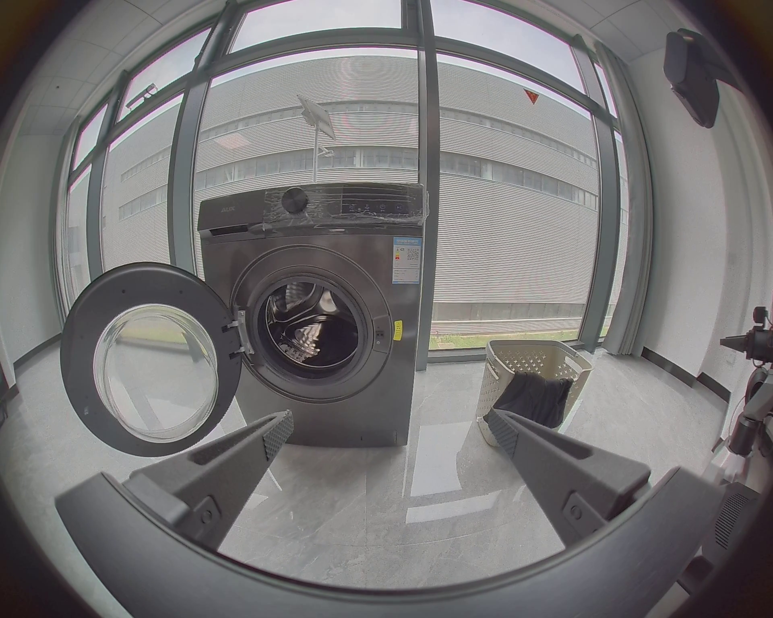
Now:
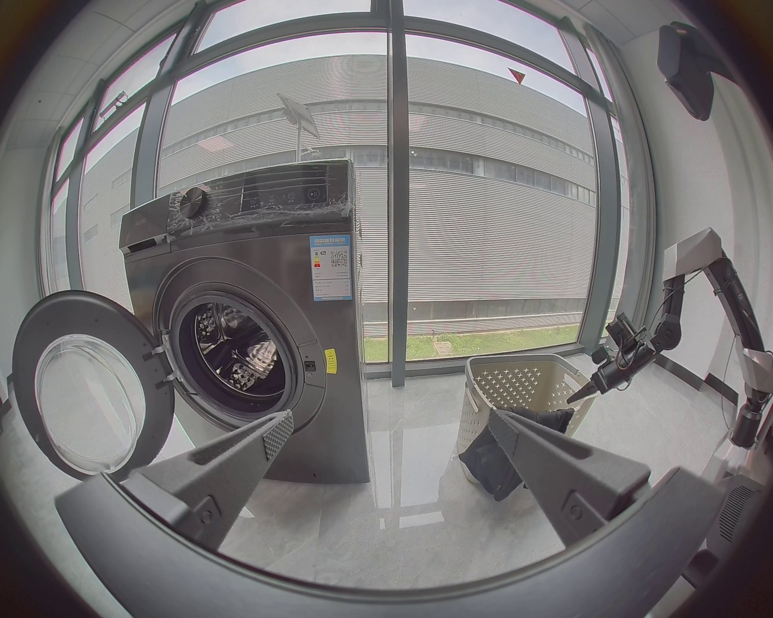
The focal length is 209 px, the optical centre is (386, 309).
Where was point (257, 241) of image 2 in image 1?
[351, 236]
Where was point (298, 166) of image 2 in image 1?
[387, 184]
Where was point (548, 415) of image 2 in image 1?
[553, 381]
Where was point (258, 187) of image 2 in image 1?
[355, 196]
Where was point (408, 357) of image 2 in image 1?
[428, 346]
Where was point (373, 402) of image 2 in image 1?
hidden
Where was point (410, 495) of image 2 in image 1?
[440, 456]
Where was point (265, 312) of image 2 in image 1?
[349, 291]
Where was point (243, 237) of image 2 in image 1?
[340, 232]
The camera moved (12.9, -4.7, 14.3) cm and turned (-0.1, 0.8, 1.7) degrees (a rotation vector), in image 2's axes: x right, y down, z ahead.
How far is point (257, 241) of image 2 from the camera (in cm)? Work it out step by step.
Match in image 1: (351, 236)
Lens distortion: too large to triangulate
Depth by eye ~ 31.1 cm
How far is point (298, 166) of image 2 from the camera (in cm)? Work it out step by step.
Match in image 1: (387, 184)
Lens distortion: too large to triangulate
Depth by eye ~ 28.9 cm
